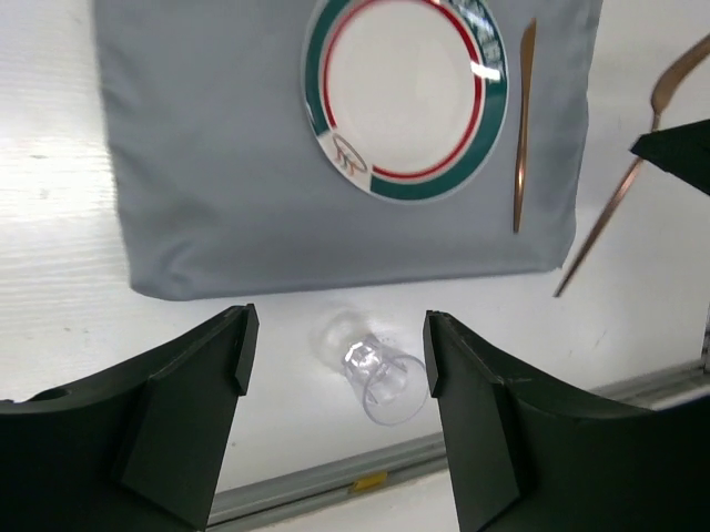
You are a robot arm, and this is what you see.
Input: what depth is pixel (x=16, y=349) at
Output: Its depth is about 0.312 metres.
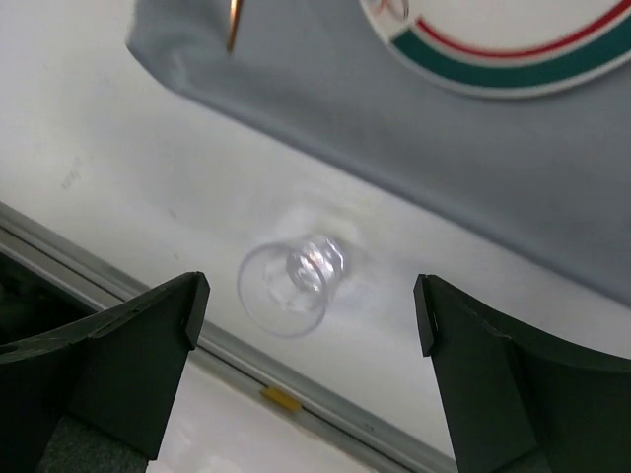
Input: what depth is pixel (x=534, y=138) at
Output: Its depth is about 0.239 metres.
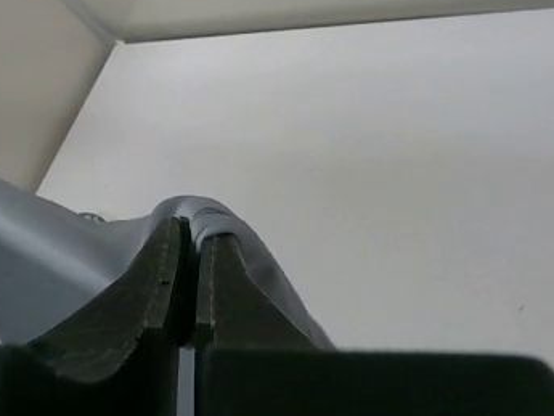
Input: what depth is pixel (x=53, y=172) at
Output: Its depth is about 1.004 metres.
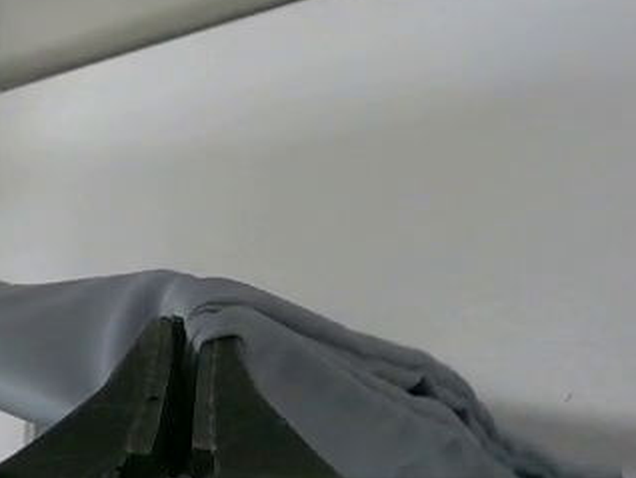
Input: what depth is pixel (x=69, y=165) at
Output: Its depth is about 0.843 metres.
